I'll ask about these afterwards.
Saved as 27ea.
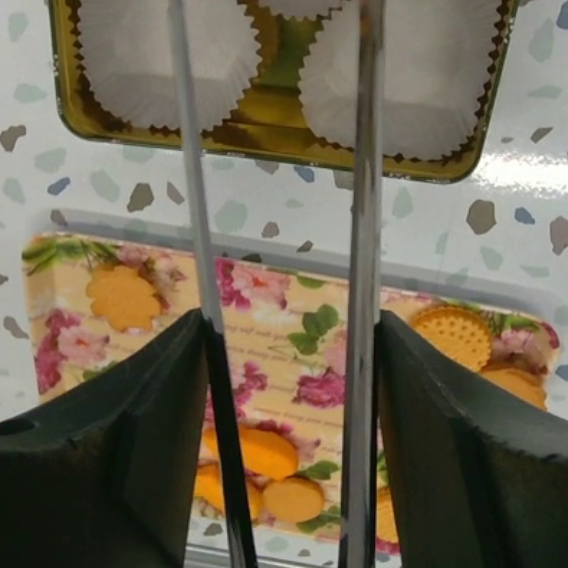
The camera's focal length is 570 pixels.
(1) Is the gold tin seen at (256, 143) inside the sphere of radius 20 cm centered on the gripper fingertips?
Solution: yes
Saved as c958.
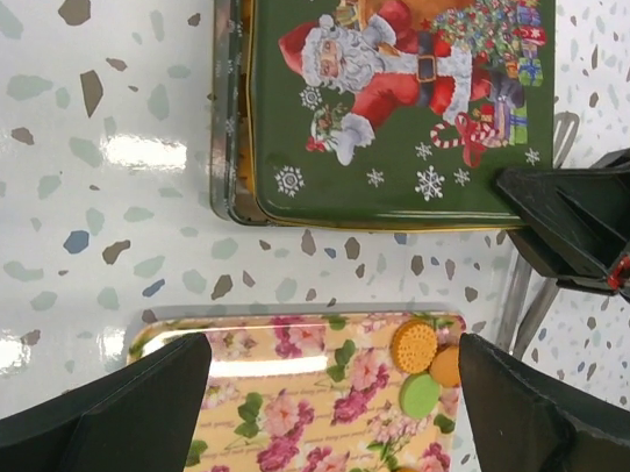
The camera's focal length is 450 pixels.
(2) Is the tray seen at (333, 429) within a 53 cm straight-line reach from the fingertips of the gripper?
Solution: yes
